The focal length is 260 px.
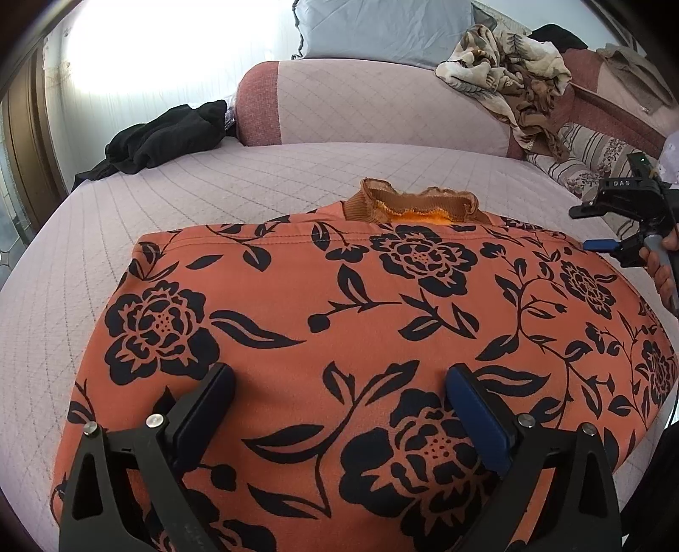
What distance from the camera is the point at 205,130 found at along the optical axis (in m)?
0.383

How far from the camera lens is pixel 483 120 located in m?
0.495

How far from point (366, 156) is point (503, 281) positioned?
325 millimetres

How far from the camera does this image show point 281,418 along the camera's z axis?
87 mm

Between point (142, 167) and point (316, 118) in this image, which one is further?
point (316, 118)

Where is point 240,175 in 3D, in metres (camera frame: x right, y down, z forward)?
(-0.140, -0.161, 0.321)

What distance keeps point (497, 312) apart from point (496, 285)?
2.5cm

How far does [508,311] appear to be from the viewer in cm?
12.9

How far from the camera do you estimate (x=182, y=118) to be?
14.70 inches

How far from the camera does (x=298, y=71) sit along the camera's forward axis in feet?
1.377

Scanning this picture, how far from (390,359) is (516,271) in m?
0.125

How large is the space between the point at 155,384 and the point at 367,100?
60.4 cm

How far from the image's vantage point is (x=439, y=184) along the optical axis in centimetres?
31.7

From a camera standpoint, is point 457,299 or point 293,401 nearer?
point 293,401

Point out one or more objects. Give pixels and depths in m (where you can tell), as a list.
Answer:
- blue pillow [382, 25]
- pale quilted bed [211, 191]: 0.283 m
- pink quilted bolster [361, 106]: 0.463 m
- striped pillow [594, 156]
- black garment [169, 136]: 0.350 m

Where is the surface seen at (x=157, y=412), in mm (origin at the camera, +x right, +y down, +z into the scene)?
(-76, 51, 80)

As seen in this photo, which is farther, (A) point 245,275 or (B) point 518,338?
(A) point 245,275

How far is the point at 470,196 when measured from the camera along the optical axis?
0.739 ft
